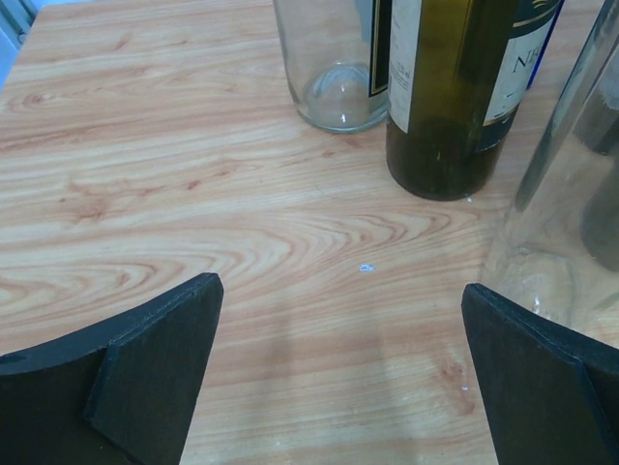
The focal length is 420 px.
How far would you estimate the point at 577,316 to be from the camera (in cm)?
20.3

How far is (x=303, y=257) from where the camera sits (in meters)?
0.255

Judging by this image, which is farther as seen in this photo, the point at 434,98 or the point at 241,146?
the point at 241,146

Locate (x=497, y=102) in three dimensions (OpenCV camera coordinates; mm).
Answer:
(92, -63, 196)

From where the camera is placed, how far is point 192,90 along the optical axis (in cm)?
35.4

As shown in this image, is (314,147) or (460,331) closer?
(460,331)

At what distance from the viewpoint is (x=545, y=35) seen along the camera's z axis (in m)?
0.177

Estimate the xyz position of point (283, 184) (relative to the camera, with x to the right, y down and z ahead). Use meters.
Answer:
(-0.017, -0.033, 0.288)

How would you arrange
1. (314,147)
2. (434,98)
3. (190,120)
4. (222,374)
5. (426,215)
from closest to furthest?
(434,98)
(222,374)
(426,215)
(314,147)
(190,120)

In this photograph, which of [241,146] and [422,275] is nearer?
[422,275]

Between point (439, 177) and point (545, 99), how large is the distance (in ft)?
0.449

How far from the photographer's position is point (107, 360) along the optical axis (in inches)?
3.31

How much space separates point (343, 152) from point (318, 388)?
6.39 inches

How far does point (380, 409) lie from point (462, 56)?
16.9cm

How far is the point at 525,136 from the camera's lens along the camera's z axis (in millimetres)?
287

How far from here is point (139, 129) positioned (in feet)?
1.099

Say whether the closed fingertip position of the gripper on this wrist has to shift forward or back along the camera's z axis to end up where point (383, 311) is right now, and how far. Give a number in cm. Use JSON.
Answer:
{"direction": "forward", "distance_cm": 8.1}

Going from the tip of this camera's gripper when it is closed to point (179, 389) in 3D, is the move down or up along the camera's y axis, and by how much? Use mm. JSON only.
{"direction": "down", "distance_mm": 24}

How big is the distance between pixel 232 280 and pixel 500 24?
189 millimetres

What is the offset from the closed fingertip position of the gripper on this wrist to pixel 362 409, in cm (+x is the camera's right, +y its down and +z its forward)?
(1.4, 6.7, 5.5)

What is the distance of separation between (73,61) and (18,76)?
48 millimetres

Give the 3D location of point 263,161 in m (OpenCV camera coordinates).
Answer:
(-0.032, -0.051, 0.302)

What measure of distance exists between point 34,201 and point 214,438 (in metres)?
0.215

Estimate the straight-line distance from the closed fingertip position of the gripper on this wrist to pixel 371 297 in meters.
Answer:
0.091

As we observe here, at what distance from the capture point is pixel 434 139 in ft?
0.728

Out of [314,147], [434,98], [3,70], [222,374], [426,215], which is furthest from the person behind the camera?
[3,70]

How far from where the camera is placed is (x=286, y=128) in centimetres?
31.7
